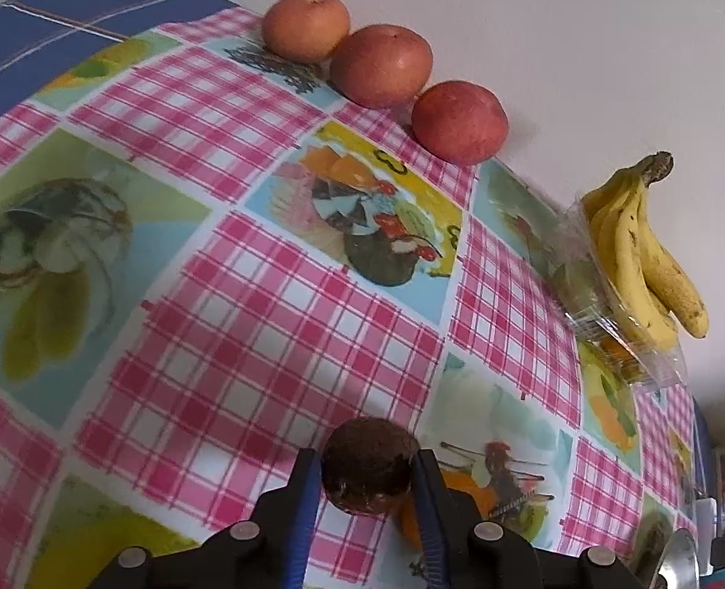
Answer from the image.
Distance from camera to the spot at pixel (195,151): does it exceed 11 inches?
No.
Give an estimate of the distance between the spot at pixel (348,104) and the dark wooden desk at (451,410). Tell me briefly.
No dark wooden desk in view, so I can't say.
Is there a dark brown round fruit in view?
Yes.
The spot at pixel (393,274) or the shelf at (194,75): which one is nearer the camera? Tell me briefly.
This image doesn't seem to have a shelf in it.
